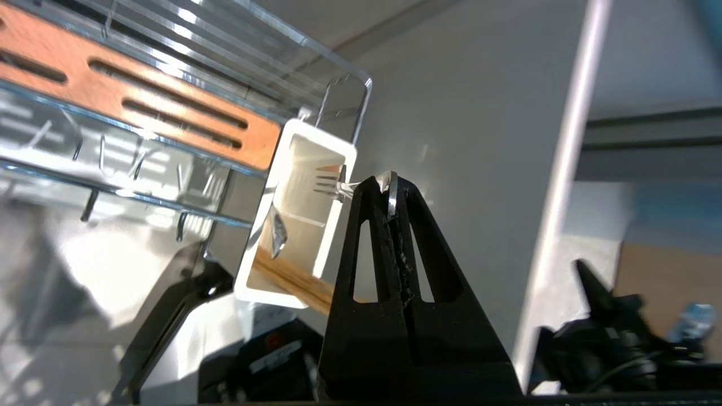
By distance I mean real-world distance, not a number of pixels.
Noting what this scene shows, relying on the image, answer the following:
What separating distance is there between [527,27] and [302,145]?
20.0cm

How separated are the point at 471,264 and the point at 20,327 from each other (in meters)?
0.908

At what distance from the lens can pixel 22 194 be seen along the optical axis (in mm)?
722

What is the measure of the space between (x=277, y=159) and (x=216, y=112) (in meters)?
0.059

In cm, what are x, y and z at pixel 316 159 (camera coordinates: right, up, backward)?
(-4.1, 4.7, -35.7)

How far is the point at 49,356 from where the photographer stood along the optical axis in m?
0.726

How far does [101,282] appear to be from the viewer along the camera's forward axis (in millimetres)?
792

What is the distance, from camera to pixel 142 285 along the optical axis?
0.815 metres

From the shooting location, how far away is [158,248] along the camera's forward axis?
84.4 cm

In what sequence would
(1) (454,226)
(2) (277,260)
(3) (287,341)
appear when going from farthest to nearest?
1. (3) (287,341)
2. (2) (277,260)
3. (1) (454,226)

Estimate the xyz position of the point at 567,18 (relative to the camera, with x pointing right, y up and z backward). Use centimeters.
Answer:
(12.4, 11.3, -21.6)

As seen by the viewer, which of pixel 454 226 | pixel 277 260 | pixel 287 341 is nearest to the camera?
pixel 454 226

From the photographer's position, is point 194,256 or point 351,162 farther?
point 194,256

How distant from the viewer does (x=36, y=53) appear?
0.777 ft

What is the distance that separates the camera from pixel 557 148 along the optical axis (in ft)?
0.656

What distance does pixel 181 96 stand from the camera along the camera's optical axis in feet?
0.914

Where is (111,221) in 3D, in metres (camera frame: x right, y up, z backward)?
(-0.542, -0.032, -0.799)

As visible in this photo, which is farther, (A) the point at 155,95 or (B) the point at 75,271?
(B) the point at 75,271

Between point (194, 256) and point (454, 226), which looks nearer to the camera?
point (454, 226)

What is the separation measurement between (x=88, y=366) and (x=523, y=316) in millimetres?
894

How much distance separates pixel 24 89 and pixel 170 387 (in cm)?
51.9

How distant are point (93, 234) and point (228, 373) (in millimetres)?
424

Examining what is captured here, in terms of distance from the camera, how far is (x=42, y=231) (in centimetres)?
74.1
